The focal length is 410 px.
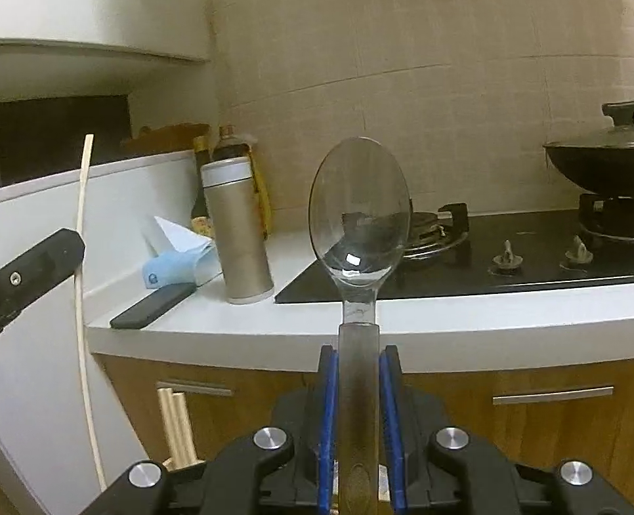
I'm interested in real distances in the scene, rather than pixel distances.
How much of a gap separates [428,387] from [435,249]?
10.12 inches

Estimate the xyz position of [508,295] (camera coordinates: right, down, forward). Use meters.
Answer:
(0.221, 0.044, 0.429)

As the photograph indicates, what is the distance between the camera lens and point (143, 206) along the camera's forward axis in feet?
2.521

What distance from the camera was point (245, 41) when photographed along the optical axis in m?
0.961

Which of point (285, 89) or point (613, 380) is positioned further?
point (285, 89)

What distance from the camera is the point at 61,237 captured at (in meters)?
0.159

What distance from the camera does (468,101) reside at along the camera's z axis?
82.7 cm

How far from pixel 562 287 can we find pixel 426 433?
41.9cm

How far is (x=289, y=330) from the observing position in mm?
457

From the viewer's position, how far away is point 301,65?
0.934 metres

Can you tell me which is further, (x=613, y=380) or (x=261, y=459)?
(x=613, y=380)

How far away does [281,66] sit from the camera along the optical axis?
0.951 metres

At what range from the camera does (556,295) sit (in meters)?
0.398

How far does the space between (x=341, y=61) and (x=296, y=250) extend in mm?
477

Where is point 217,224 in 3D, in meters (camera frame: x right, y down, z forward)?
(-0.141, -0.047, 0.558)

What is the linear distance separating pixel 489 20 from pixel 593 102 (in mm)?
305

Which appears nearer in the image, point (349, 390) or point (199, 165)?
point (349, 390)

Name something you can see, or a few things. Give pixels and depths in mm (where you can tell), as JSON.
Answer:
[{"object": "white tabletop", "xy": [493, 321], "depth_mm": 381}, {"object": "clear plastic spoon", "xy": [360, 225]}]
